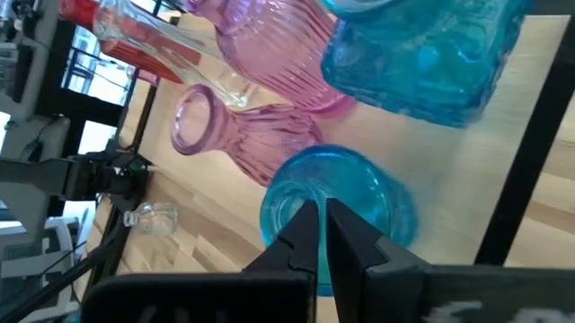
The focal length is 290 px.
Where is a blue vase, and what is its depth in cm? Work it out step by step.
Location: (418, 52)
Edges: (322, 63), (504, 63)
Size in pixels = 504 − 322 = 182 px
Physical size ≈ 6.8 cm
Distance = focal length × physical size / size in pixels = 290 × 6.8 / 182 = 10.8 cm
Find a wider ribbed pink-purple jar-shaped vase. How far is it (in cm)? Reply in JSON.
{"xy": [272, 31], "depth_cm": 14.7}
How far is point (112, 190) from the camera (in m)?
0.607
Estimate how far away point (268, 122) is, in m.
0.179
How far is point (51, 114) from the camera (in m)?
0.807
